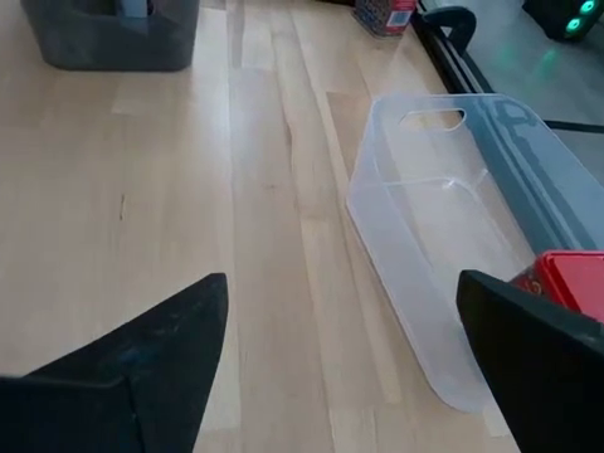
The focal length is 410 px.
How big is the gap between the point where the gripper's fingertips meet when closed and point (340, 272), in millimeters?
173

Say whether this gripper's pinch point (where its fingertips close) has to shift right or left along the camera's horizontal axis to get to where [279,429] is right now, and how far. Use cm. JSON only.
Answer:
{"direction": "left", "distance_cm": 2.2}

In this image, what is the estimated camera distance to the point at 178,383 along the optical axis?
3.05 inches

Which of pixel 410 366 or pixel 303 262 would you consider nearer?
pixel 410 366

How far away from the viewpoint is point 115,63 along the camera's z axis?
337mm

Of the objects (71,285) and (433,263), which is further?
(433,263)

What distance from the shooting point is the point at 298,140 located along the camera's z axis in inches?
13.84

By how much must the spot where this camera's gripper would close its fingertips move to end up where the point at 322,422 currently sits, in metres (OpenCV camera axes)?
(0.001, 0.087, 0.112)

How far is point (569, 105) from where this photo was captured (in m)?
2.264

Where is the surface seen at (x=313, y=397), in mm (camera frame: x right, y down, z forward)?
(7, 95, 228)

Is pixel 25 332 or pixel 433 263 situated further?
pixel 433 263

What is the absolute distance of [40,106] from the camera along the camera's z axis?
1.025 ft

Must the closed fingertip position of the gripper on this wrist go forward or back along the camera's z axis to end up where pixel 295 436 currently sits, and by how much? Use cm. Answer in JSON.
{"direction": "forward", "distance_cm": 10.5}

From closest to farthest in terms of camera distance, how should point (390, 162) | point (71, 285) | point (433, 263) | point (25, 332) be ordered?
point (25, 332), point (71, 285), point (433, 263), point (390, 162)

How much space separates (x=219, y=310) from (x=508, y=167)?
0.339 m

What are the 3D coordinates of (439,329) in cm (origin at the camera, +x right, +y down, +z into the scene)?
(8.8, 6.6, 26.3)

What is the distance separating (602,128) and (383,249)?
2507mm

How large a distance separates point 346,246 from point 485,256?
0.113 metres

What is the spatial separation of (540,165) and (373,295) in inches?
6.91

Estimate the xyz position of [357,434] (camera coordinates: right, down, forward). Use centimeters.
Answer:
(3.0, 11.2, 22.1)

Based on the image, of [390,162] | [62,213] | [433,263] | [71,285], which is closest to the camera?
[71,285]

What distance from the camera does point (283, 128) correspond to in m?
0.355

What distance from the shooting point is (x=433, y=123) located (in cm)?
40.9

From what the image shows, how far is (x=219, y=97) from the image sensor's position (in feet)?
1.190

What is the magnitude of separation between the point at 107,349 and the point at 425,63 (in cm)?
49.6

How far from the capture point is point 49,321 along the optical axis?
0.221 m

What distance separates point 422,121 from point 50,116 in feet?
1.065
